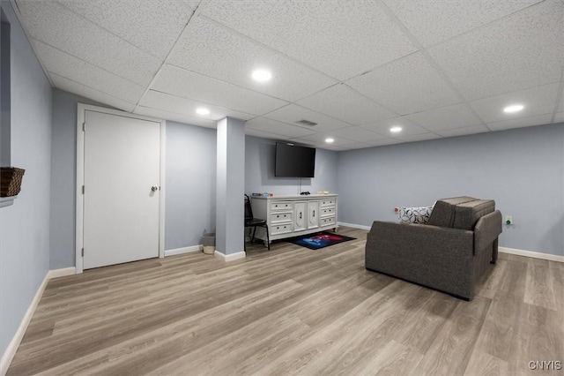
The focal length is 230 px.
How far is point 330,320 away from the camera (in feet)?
6.23

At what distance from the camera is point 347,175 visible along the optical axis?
644 cm

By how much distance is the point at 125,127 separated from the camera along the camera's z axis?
3162 millimetres

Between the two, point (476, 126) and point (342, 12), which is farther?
point (476, 126)

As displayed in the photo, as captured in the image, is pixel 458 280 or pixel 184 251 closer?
pixel 458 280

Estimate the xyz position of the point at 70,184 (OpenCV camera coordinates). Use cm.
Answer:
(-258, -4, 277)

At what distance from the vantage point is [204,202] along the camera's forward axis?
155 inches

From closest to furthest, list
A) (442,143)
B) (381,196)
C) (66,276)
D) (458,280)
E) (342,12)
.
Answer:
(342,12) < (458,280) < (66,276) < (442,143) < (381,196)

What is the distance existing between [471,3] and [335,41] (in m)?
0.75

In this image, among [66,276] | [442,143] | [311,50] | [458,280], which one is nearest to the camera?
[311,50]

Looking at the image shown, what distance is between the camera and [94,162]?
293 centimetres

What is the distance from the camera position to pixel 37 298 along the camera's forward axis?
6.89ft

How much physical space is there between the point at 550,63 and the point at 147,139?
14.5ft

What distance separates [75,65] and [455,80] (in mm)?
3481

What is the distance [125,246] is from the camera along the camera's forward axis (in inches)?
126

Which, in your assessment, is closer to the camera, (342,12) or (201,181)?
(342,12)

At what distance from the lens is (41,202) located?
2262 millimetres

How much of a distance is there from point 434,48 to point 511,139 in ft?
12.0

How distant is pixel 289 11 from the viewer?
1.33 metres

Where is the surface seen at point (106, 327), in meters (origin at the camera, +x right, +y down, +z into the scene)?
(-1.39, 1.10, 1.79)

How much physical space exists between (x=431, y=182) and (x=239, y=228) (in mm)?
4192

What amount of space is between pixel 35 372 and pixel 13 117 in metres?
1.60

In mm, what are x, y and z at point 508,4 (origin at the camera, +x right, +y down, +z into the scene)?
(1248, -1010, 1252)
